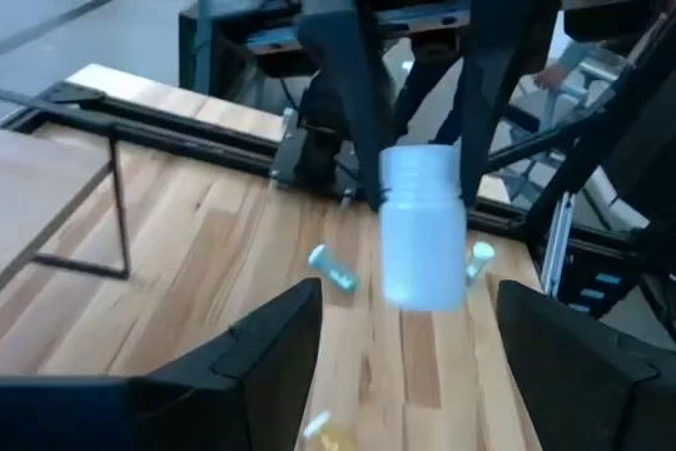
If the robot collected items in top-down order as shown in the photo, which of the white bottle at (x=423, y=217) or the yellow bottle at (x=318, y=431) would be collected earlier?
the white bottle

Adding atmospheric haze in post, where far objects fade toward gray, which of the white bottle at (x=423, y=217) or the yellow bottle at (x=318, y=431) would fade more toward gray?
the yellow bottle

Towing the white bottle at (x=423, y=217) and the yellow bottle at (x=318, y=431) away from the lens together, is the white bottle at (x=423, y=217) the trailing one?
yes

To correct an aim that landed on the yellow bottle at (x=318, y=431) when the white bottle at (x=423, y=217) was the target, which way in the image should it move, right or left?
right

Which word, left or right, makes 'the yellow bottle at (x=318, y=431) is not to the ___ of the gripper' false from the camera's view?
left

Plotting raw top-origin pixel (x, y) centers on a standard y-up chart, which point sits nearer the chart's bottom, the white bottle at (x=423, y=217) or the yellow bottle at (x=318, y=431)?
the white bottle

